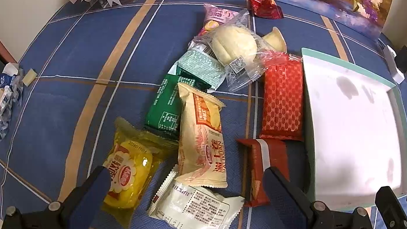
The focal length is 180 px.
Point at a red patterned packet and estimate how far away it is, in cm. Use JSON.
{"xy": [283, 97], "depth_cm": 20.1}
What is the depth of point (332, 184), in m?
0.16
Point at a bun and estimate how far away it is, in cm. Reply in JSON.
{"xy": [234, 44], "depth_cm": 20.0}
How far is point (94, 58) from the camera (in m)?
0.30
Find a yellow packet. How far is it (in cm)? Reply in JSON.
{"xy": [128, 176], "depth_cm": 17.2}
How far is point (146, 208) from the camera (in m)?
0.18
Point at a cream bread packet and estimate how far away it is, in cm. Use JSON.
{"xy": [203, 144], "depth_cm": 16.8}
